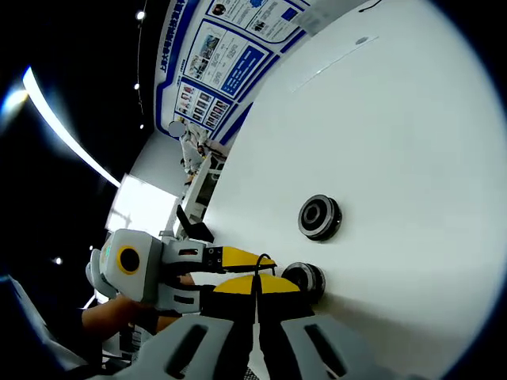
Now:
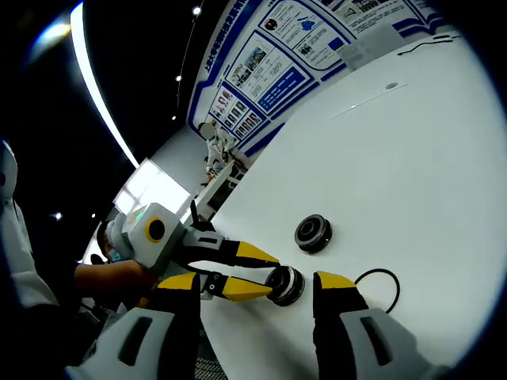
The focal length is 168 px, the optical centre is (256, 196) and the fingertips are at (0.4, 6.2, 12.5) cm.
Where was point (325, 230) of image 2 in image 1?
[334, 212]
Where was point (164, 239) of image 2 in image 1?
[142, 266]
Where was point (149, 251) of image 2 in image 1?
[130, 284]
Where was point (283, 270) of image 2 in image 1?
[295, 268]
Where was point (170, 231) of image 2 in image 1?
[145, 255]
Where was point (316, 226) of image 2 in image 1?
[322, 210]
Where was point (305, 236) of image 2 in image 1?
[312, 224]
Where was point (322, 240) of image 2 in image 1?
[333, 223]
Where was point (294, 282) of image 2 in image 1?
[313, 277]
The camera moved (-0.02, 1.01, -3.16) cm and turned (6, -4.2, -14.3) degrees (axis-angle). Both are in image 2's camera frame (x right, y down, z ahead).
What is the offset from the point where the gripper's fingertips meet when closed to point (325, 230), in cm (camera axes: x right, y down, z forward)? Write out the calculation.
Same point in image 1: (334, 212)
Lens distortion: small
With the camera's turn undone = (334, 212) rotated by (-6, 4.2, 14.3) degrees = (342, 252)
Disparity in y = 252 - 230 = 22 px
Pixels from centre = 252 - 196 = 56 px
Depth = (focal length * move down - pixels from centre * move ahead) / disparity = (168 * 1.01 - 56 * (-3.16)) / 22 = (169.68 - (-176.96)) / 22 = 346.64 / 22 = 15.8 cm
Right of the camera: about 6.9 cm
Down from the camera: about 3.5 cm
Offset = (right, down, depth) - fingertips = (6.9, 3.5, 15.8) - (0.4, 6.2, 12.5) = (6.5, -2.7, 3.3) cm
If I closed now, would that point be between the fingertips? no
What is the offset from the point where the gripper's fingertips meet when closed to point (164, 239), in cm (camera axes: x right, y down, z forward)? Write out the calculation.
Same point in image 1: (142, 266)
Lens distortion: too large to triangulate
Depth: about 16.3 cm
Right of the camera: about -10.3 cm
Down from the camera: about 4.8 cm
Offset = (right, down, depth) - fingertips = (-10.3, 4.8, 16.3) - (0.4, 6.2, 12.5) = (-10.7, -1.4, 3.8) cm
If I closed now, would that point be between the fingertips? no
